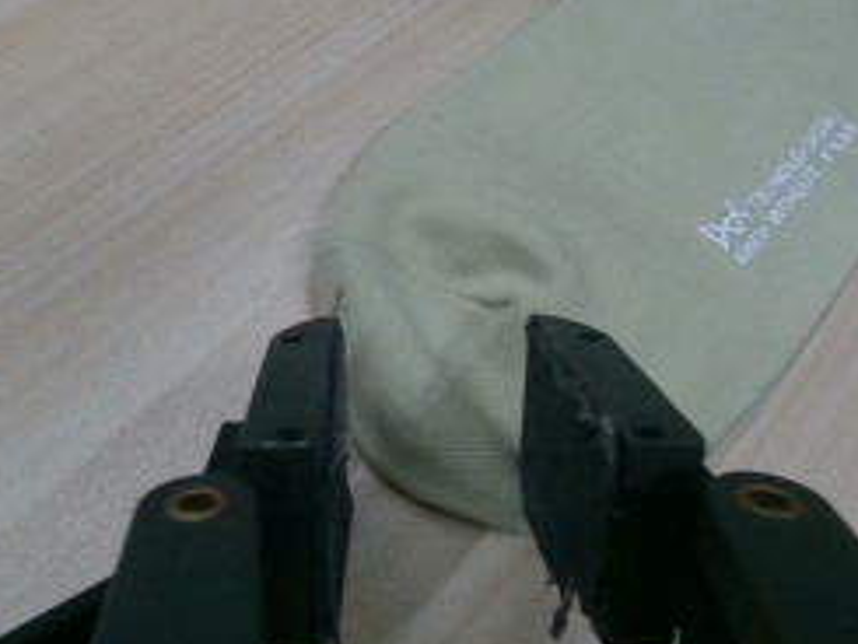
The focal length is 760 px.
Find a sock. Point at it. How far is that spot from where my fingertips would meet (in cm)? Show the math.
Where the fingertips would meet: pixel (439, 376), depth ≈ 11.4 cm
Sock: pixel (639, 183), depth ≈ 14.5 cm
Forward = object depth - fingertip depth = 14.5 - 11.4 = 3.1 cm
Right of the fingertips ≈ 4.1 cm
Down from the fingertips ≈ -3.5 cm
Straight-line distance = sqrt(forward^2 + right^2 + down^2) = sqrt(3.1^2 + 4.1^2 + (-3.5)^2) = 6.2 cm
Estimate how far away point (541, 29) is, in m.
0.160
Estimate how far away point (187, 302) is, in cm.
12.4
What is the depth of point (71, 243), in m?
0.126
